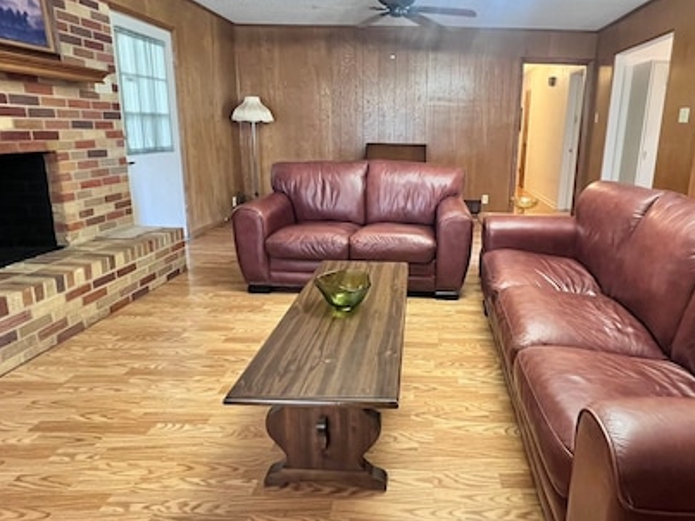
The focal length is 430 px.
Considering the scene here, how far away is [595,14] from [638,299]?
356 cm

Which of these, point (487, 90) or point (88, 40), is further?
point (487, 90)

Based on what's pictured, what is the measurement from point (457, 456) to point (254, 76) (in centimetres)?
497

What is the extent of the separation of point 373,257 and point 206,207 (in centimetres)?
264

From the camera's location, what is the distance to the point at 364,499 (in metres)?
1.44

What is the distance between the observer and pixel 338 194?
329 cm

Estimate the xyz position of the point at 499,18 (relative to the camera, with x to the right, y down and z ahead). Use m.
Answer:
(1.62, -2.57, 4.14)

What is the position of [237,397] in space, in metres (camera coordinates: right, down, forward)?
(-0.27, 0.35, 1.25)

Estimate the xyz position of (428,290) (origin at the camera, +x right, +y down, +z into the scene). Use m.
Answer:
(0.57, 0.19, 2.86)

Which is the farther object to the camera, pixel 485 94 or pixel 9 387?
pixel 485 94

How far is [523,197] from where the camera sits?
6.48m

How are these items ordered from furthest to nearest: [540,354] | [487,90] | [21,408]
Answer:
1. [487,90]
2. [21,408]
3. [540,354]

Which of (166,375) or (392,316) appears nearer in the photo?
(392,316)

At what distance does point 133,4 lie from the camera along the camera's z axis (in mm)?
3480

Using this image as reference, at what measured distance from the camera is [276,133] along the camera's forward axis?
5473 mm

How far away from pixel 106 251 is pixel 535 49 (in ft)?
15.3

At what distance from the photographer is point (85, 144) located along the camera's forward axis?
3073mm

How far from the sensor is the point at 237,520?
143 centimetres

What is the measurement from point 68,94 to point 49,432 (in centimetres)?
203

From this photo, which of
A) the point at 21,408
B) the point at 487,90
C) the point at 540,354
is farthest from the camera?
the point at 487,90

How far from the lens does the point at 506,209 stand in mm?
5224

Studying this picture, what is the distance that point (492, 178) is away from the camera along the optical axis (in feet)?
16.9

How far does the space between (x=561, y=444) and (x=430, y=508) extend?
0.56m
